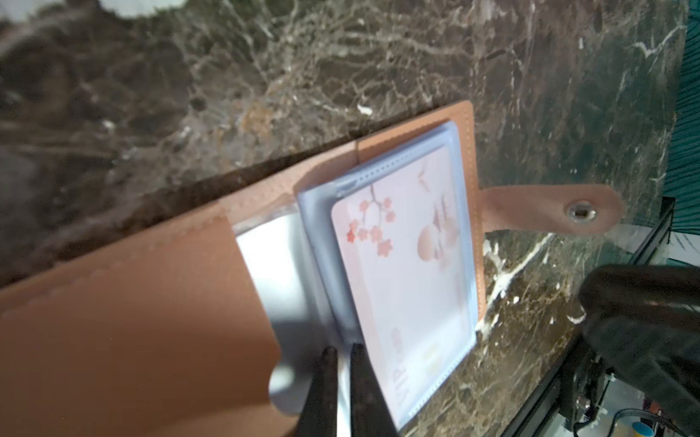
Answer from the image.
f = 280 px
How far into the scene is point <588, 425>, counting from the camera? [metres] 0.284 metres.
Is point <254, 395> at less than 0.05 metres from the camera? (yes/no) No.
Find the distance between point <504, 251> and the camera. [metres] 0.165 metres.
